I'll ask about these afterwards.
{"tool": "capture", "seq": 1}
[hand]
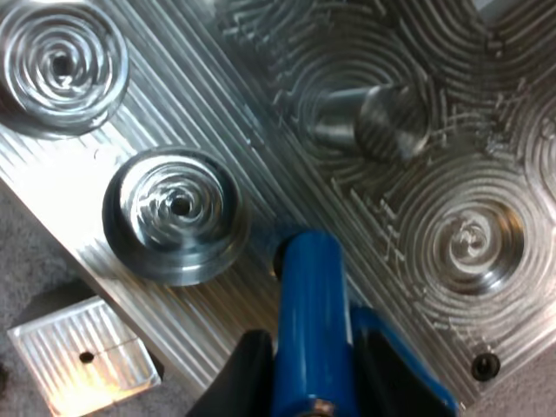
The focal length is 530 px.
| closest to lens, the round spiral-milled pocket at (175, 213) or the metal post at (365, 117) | metal post |
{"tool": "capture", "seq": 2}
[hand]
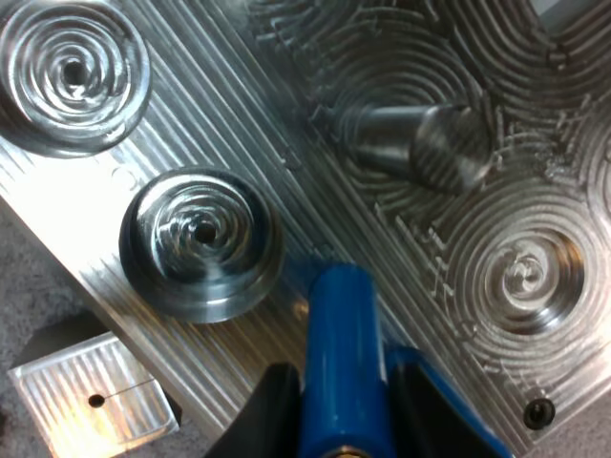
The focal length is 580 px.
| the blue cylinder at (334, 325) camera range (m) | 0.124 |
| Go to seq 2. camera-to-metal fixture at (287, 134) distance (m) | 0.145 |
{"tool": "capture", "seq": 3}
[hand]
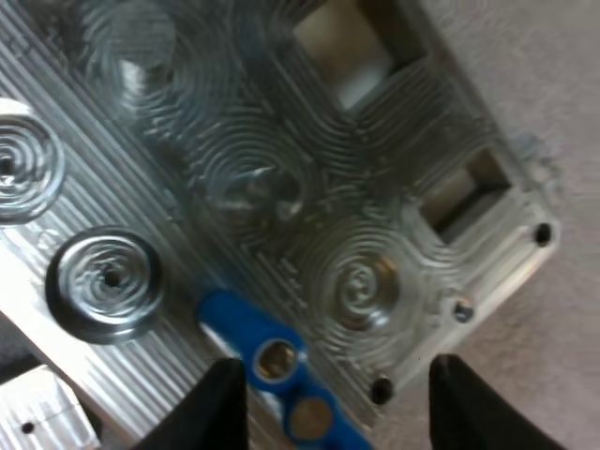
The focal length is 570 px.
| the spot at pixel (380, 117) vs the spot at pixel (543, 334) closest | spot at pixel (380, 117) |
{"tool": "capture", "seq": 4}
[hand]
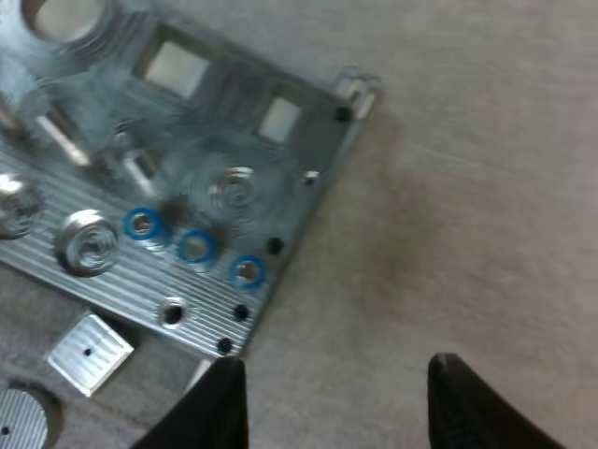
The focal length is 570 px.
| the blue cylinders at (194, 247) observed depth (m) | 0.346 |
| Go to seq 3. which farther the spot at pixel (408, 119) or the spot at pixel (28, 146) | spot at pixel (408, 119) |
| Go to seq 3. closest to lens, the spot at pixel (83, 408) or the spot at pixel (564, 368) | spot at pixel (83, 408) |
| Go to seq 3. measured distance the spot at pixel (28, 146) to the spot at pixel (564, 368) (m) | 0.293 |
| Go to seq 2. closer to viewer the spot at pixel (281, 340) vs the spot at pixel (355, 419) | spot at pixel (355, 419) |
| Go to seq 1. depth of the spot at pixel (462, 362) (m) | 0.173 |
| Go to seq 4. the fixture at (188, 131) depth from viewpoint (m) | 0.355 |
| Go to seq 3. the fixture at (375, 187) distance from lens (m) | 0.219 |
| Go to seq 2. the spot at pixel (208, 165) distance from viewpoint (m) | 0.144 |
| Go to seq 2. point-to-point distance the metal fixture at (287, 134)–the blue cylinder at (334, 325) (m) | 0.051 |
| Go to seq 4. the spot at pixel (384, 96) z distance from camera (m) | 0.432 |
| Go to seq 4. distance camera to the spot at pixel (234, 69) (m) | 0.364 |
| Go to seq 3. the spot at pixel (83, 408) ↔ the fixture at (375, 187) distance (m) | 0.141 |
